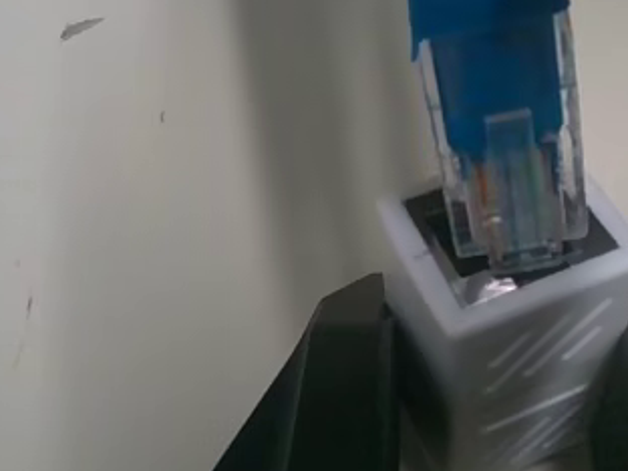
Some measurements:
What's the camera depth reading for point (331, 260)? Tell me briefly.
It's roughly 10.8 centimeters from the lens.
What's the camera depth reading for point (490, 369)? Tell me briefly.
It's roughly 7.2 centimeters from the lens.
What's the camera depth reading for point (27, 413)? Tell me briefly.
It's roughly 10.4 centimeters from the lens.
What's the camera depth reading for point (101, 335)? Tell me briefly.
It's roughly 10.7 centimeters from the lens.
